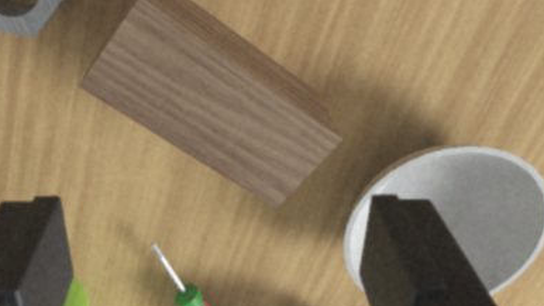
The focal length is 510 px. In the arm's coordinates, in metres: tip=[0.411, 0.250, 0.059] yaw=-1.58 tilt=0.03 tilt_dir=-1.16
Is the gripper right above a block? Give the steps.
Block: pixel (212, 93)
Where the gripper would land: (209, 101)
Gap right in the picture ≈ 0.000 m
Gap up in the picture ≈ 0.003 m
Picture right, in the arm's axes = (cos(yaw), sin(yaw)) = (cos(-1.58), sin(-1.58)) = (-0.009, -1.000)
Picture up, in the arm's axes = (-sin(yaw), cos(yaw)) = (1.000, -0.009)
Move = gap right · picture right + gap up · picture up = 0.000 · (-0.009, -1.000) + 0.003 · (1.000, -0.009) = (0.003, 0.000) m
Target = tip + move = (0.411, 0.250) + (0.003, 0.000) = (0.414, 0.250) m
Length of the move = √(0.003² + 0.000²) = 0.003 m
Lined up (within 0.02 m)? 0.003 < 0.02, so yes
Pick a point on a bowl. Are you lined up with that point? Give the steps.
Bowl: pixel (471, 205)
Where the gripper would land: (209, 101)
Gap right in the picture ≈ 0.142 m
Gap up in the picture ≈ -0.085 m
Picture right, in the arm's axes = (cos(yaw), sin(yaw)) = (cos(-1.58), sin(-1.58)) = (-0.009, -1.000)
Picture up, in the arm's axes = (-sin(yaw), cos(yaw)) = (1.000, -0.009)
Move = gap right · picture right + gap up · picture up = 0.142 · (-0.009, -1.000) + (-0.085) · (1.000, -0.009) = (-0.086, -0.141) m
Target = tip + move = (0.411, 0.250) + (-0.086, -0.141) = (0.325, 0.109) m
Length of the move = √((-0.086)² + (-0.141)²) = 0.165 m
Lined up (within 0.02 m)? 0.165 ≥ 0.02, so no
